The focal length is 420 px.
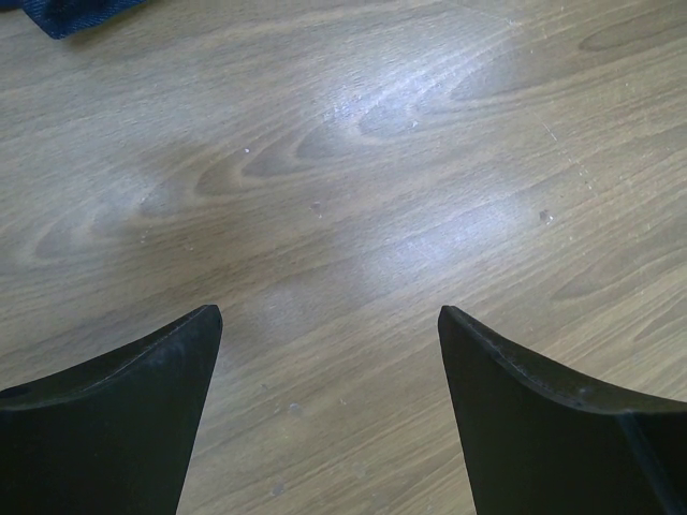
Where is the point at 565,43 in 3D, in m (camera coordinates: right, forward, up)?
(0.131, 0.249, 0.131)

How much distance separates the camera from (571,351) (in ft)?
0.975

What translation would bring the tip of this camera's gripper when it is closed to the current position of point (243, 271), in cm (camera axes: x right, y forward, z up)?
(-4.5, 6.0, 1.4)

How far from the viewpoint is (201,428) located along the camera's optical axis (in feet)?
0.712

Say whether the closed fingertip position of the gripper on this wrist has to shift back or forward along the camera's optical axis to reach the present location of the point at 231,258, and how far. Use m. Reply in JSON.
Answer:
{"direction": "forward", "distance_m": 0.057}

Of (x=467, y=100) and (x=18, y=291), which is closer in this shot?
(x=18, y=291)

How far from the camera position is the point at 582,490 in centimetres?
6.3

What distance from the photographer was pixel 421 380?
25.8cm

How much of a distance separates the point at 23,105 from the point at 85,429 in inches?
6.16

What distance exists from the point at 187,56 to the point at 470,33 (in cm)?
14.8

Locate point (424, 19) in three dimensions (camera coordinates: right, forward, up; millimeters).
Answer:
(41, 217, 126)

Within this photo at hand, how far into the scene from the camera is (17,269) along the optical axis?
0.177 meters

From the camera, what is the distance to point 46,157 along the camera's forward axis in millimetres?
173

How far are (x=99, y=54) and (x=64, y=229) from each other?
0.246 feet

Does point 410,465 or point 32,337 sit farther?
point 410,465

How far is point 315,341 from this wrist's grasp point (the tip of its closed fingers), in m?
0.085

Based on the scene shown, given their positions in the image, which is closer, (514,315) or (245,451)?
(245,451)

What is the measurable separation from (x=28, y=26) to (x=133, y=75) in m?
0.039

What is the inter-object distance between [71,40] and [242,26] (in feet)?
0.228

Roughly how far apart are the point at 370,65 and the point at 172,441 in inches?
7.40

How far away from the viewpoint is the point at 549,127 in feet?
0.838

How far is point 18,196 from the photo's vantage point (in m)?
0.173

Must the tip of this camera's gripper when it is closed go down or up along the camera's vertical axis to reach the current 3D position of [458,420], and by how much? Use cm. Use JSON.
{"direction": "down", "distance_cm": 2.9}

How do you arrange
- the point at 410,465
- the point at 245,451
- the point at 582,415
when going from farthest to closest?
the point at 410,465 > the point at 245,451 > the point at 582,415

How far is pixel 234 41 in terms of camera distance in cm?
18.9

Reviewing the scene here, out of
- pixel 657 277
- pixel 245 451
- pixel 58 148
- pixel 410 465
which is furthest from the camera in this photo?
pixel 657 277

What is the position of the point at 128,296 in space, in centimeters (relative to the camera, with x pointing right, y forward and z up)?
(-10.1, 19.4, -1.6)
